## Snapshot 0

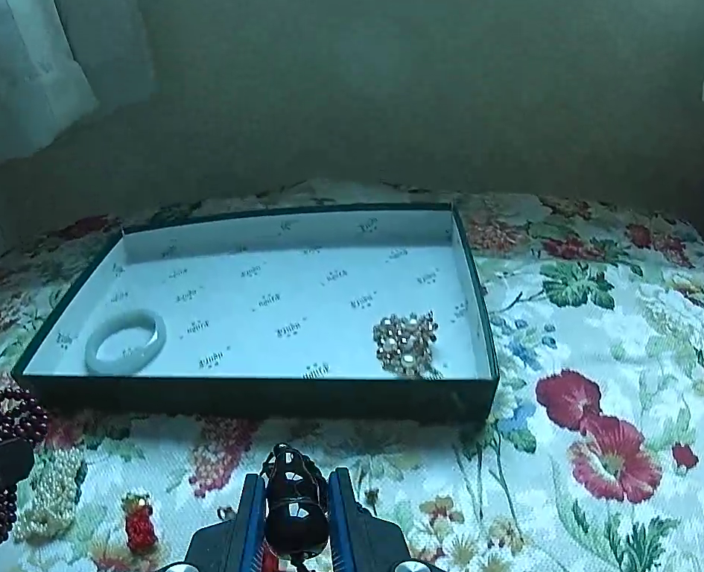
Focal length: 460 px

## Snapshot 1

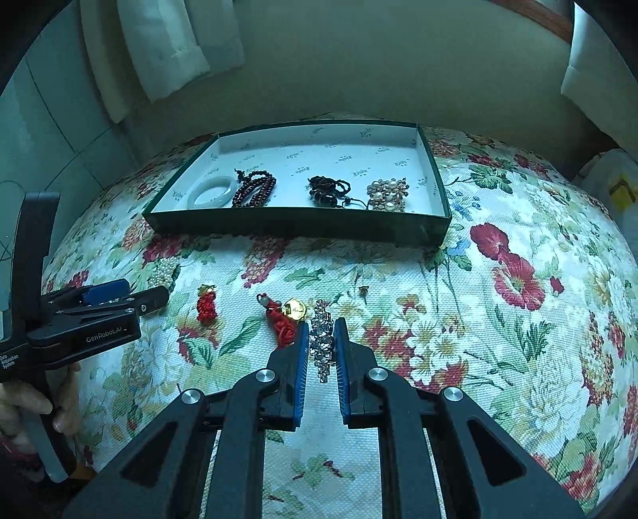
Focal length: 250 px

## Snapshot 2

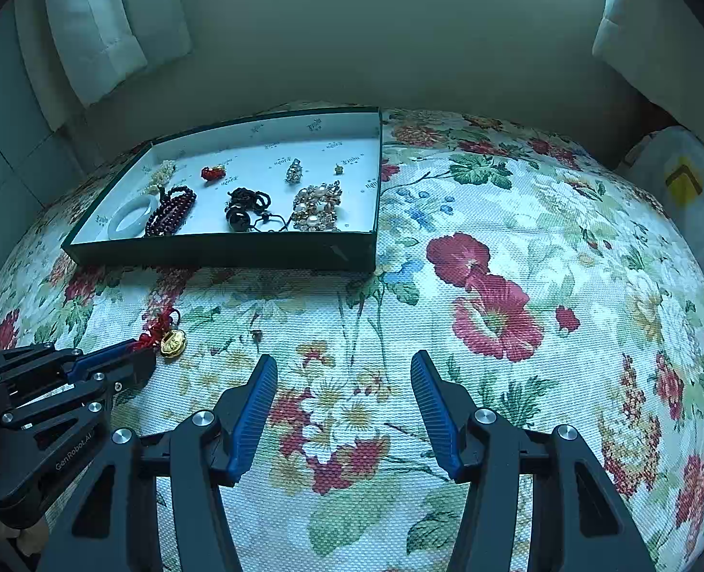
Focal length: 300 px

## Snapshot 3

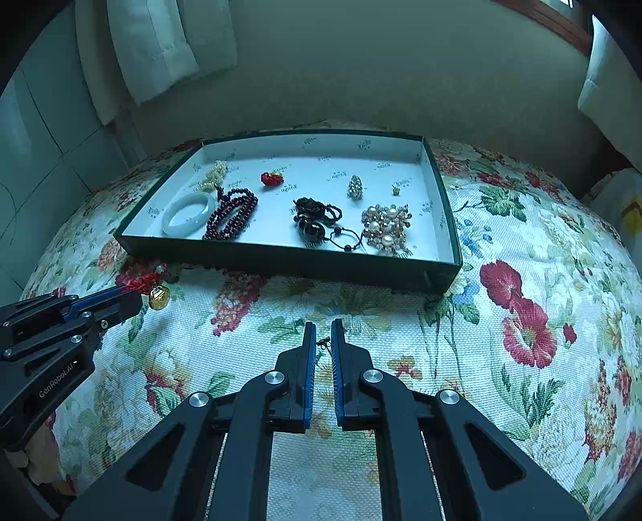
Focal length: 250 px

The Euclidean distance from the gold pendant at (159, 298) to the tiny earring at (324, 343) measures 12.6 cm.
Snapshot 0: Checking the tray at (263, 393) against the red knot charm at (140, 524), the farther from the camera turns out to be the tray.
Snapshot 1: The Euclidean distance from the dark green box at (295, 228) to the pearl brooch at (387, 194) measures 9.6 cm.
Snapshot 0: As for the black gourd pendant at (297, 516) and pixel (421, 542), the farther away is pixel (421, 542).
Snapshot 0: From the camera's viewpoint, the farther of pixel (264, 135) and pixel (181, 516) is pixel (264, 135).
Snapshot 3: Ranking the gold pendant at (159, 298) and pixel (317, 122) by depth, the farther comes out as pixel (317, 122).
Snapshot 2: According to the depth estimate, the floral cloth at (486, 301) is 17.2 cm from the camera.
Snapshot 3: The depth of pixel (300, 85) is 40.6 cm.
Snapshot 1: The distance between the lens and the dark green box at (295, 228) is 21.4 cm.
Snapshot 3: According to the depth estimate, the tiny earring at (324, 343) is 15.3 cm from the camera.
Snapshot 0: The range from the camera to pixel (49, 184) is 62.5 cm.
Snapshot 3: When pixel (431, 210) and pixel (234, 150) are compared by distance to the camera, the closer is pixel (431, 210).
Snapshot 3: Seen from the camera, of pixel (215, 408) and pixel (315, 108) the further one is pixel (315, 108).
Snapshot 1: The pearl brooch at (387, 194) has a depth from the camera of 22.7 cm.
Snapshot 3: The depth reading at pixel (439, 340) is 14.6 cm.
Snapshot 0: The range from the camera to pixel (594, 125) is 54.5 cm.
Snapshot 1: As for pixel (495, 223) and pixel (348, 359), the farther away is pixel (495, 223).
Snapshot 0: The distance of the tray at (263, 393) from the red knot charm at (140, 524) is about 10.1 cm.
